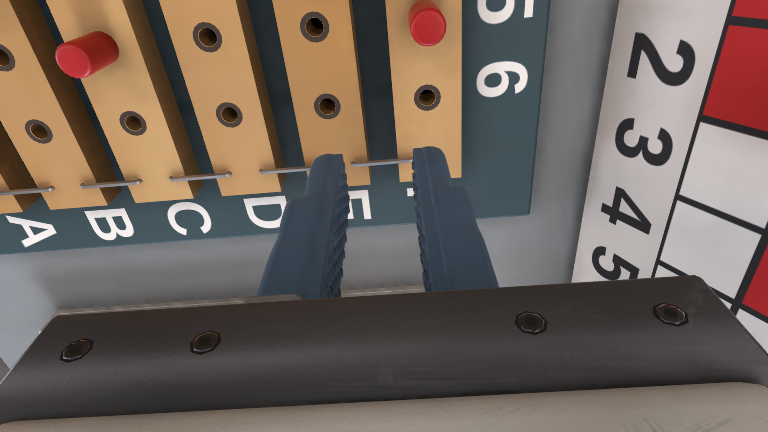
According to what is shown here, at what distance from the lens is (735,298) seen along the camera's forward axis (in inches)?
7.22

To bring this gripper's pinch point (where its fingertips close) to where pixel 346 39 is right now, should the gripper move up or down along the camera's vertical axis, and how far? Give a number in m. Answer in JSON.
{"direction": "up", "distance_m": 0.051}

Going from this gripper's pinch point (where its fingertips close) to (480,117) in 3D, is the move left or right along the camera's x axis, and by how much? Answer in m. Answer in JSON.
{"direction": "right", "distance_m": 0.044}

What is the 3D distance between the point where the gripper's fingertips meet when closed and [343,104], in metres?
0.04

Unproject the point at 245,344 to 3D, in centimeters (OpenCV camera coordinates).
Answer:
(-2.1, 2.0, 7.1)

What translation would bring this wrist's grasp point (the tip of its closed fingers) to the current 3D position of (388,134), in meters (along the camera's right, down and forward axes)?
(0.003, -0.022, 0.044)

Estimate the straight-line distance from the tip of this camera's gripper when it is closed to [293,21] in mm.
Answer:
65

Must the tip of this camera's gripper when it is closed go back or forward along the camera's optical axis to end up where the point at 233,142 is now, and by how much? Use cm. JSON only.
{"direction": "forward", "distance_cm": 3.1}

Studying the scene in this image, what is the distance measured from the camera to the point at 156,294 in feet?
0.90

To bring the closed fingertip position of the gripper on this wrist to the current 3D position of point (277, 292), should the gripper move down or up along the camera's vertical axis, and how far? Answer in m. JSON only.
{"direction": "down", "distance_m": 0.031}

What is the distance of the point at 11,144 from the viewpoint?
0.685ft

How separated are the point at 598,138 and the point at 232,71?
0.533 ft

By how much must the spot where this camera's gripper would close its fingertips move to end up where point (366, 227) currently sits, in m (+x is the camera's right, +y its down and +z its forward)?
(-0.007, 0.020, 0.072)

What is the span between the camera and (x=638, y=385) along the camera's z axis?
0.06m

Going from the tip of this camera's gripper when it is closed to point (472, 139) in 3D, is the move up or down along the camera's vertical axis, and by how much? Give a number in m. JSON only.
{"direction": "up", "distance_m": 0.020}

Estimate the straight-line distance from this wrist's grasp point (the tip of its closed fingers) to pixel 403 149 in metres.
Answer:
0.04

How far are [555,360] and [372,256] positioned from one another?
197 millimetres

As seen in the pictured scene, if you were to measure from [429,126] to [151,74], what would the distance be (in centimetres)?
11.1

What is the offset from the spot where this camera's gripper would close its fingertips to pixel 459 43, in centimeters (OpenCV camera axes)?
(3.0, -5.0, 0.9)

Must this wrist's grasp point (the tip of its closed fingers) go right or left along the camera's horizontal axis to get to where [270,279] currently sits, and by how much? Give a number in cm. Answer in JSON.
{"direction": "left", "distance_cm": 2.4}
